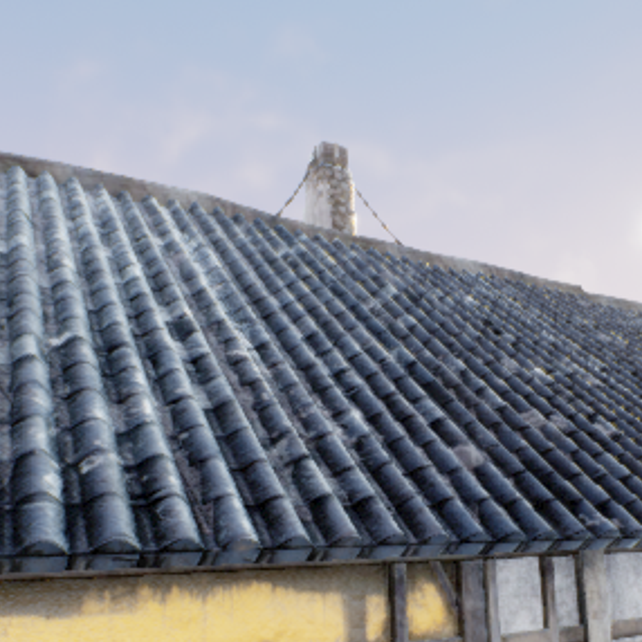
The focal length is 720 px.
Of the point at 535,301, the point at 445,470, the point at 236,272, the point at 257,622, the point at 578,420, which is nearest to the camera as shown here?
the point at 257,622

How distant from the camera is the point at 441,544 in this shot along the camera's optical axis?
2.62 m

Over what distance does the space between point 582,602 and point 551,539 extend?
38.7 inches

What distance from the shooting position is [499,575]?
3394 millimetres

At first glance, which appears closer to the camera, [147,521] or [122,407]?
[147,521]

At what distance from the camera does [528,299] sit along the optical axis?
23.4ft

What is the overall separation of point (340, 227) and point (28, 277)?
24.6 ft

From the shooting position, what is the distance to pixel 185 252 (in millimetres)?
5114

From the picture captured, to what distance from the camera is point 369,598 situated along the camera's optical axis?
308cm

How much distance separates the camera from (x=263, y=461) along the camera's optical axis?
2.76m

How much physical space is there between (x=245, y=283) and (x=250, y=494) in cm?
245

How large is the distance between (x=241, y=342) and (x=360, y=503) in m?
1.43

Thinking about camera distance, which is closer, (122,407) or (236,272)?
(122,407)

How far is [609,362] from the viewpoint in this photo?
18.8 ft

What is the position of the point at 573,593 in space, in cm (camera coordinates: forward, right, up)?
(355, 136, -147)

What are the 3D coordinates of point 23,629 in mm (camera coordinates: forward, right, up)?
(2555, -1007, -1080)

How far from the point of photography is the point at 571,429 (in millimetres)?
4000

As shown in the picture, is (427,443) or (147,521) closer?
(147,521)

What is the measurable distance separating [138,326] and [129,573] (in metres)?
1.47

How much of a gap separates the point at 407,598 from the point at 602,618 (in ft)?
3.95

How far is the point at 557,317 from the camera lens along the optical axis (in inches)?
264

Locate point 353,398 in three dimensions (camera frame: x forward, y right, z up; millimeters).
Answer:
(3671, 184, -411)

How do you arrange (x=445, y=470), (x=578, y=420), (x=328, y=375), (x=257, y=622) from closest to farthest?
(x=257, y=622)
(x=445, y=470)
(x=328, y=375)
(x=578, y=420)
